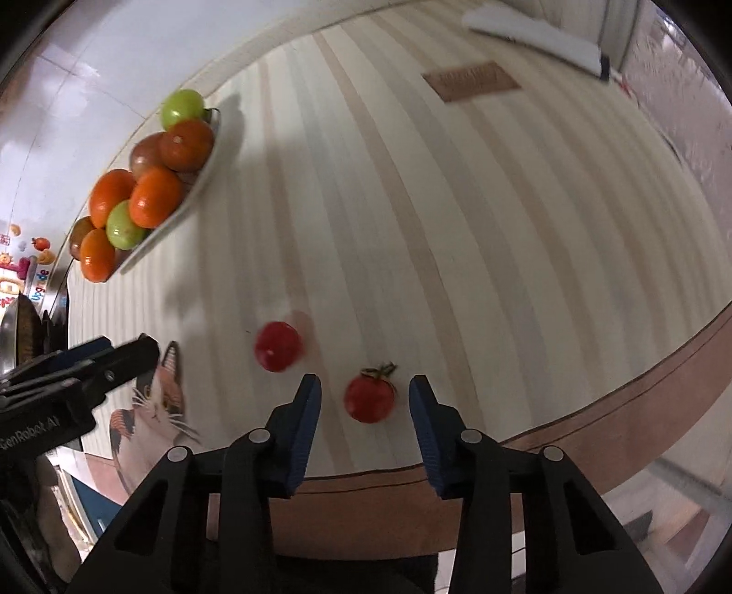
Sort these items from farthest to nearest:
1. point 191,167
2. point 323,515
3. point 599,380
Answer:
point 191,167 > point 323,515 > point 599,380

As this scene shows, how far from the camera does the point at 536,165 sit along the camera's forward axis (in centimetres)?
14.4

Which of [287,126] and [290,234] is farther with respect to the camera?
[287,126]

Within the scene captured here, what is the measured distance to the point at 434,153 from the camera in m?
0.17

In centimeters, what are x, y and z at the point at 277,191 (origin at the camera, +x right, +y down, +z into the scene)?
(-6.7, -9.3, 19.9)

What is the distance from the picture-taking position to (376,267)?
167mm

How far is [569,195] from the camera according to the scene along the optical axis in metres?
0.14

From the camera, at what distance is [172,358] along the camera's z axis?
0.21m

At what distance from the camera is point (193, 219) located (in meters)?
0.23

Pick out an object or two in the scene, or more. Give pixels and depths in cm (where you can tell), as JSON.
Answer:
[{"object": "brown card", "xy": [471, 79], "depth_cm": 16.4}, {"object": "striped counter", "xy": [411, 205], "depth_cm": 16.6}, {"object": "white folded sheet", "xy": [535, 32]}, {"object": "stemmed tomato", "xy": [369, 399], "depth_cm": 14.3}, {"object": "metal pan", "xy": [13, 327]}]

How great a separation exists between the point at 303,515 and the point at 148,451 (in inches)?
8.28

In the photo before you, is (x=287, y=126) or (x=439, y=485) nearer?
(x=439, y=485)

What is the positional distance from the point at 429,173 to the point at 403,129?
0.150 ft

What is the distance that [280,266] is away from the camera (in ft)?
0.62

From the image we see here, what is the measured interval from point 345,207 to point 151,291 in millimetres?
227

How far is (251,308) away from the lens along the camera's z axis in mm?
191

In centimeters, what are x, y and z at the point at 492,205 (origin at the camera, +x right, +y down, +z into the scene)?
(7.8, -6.4, 15.1)

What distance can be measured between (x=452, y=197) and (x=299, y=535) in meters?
0.26
